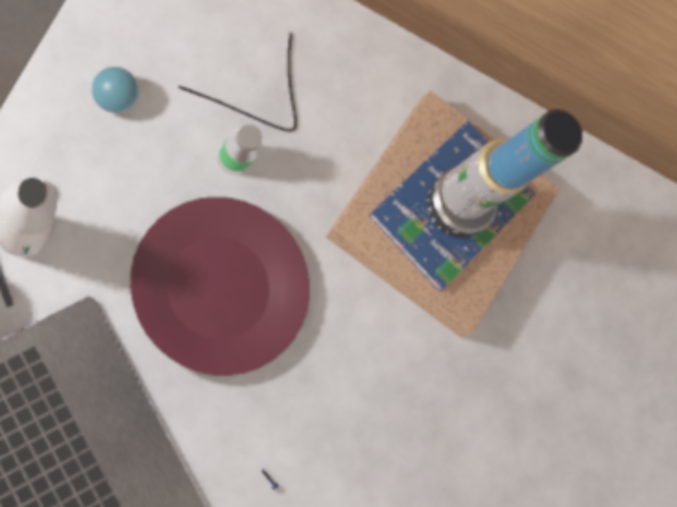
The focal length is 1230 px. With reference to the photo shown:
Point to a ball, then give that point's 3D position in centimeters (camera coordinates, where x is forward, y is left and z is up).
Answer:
(115, 89), at (145.9, 26.4, 19.5)

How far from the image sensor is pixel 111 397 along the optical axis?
1.42 meters

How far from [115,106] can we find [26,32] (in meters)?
0.93

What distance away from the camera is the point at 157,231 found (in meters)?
1.47

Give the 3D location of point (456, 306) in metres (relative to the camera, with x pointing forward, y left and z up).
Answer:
(1.541, -0.147, -0.066)

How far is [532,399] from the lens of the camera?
1.59 meters

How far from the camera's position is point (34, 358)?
1.40 metres

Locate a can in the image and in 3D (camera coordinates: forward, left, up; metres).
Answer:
[475,185], at (1.430, -0.159, 0.079)

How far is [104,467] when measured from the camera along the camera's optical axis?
4.594 ft

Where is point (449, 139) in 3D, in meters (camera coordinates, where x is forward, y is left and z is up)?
(1.579, -0.142, 0.147)

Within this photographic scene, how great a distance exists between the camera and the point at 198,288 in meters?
1.49

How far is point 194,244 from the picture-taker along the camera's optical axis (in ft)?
4.92

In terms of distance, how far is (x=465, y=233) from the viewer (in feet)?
4.99
